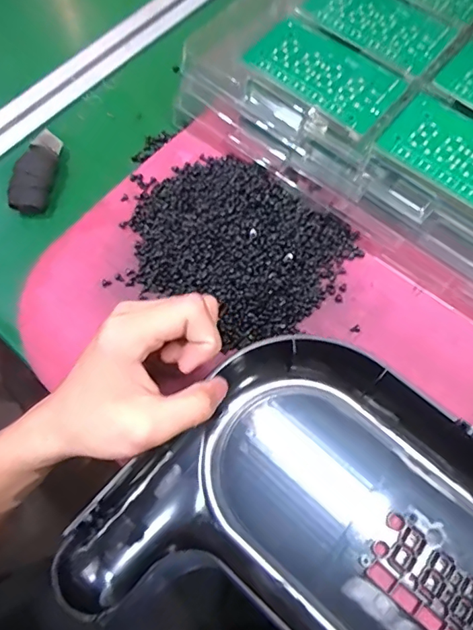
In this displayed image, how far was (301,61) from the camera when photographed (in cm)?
35.6

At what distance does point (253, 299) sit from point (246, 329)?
20 millimetres

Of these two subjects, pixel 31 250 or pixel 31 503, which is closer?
pixel 31 250

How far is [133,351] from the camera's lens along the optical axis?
25.7 cm

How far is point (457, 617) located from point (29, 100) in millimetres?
485

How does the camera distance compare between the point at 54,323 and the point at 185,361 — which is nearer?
the point at 185,361

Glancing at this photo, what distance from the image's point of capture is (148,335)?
0.255 meters

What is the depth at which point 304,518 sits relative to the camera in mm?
301

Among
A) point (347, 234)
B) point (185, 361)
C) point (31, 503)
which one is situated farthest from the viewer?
point (31, 503)

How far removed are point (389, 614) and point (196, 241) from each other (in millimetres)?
251

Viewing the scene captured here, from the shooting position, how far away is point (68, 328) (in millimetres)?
345

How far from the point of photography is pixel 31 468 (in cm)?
29.2

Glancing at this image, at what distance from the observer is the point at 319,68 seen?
35.5 cm

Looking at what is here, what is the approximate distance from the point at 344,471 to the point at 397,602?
73mm

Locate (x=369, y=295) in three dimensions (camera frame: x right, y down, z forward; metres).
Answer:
(0.093, -0.014, 0.359)

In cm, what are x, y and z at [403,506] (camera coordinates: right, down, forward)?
(9.7, 11.1, 30.1)

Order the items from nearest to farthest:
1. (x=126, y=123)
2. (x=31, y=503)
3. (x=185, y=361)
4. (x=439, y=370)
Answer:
(x=185, y=361), (x=439, y=370), (x=126, y=123), (x=31, y=503)

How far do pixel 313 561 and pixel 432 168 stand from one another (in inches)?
9.93

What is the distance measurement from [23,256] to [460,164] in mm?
315

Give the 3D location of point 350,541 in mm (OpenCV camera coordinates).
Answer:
(65, 130, 294)

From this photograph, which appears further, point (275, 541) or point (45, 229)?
point (45, 229)

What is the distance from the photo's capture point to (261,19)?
394 mm

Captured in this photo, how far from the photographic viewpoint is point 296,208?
1.214ft
